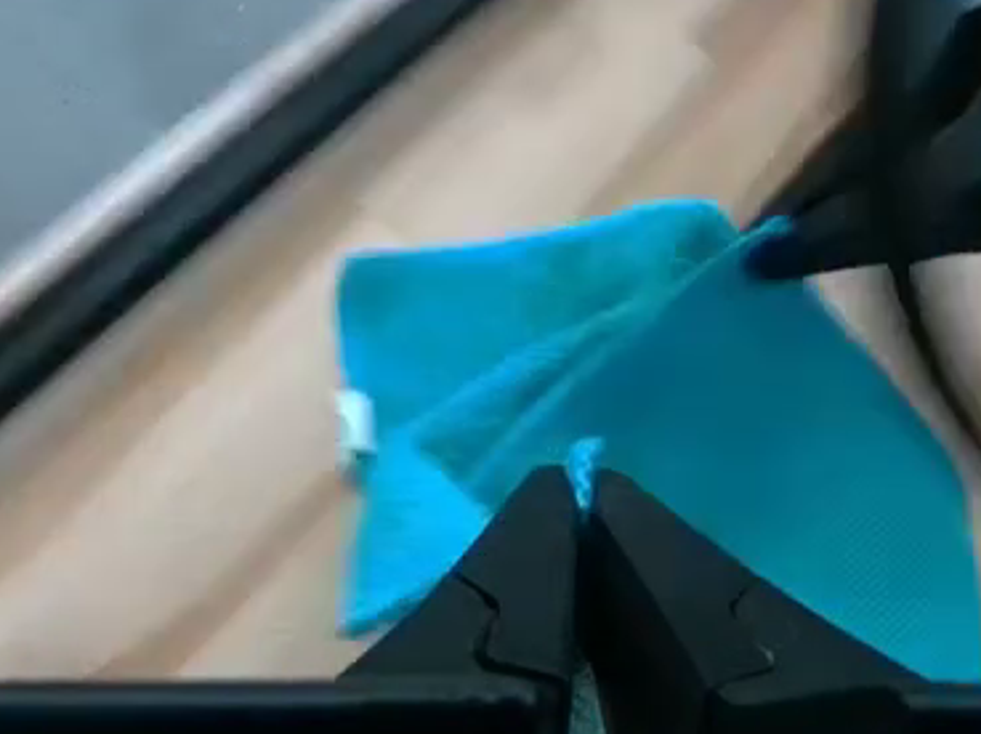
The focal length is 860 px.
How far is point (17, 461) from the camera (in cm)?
26.4
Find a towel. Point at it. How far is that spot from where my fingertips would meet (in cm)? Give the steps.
Where the fingertips would meet: pixel (591, 512), depth ≈ 11.0 cm
Towel: pixel (591, 336), depth ≈ 27.6 cm
Forward = object depth − fingertip depth = 27.6 − 11.0 = 16.6 cm
Right of the fingertips ≈ 1.5 cm
Down from the fingertips ≈ -2.7 cm
Straight-line distance = √(forward² + right² + down²) = √(16.6² + 1.5² + (-2.7)²) = 16.9 cm
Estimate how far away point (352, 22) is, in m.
0.327
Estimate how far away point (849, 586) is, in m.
0.256
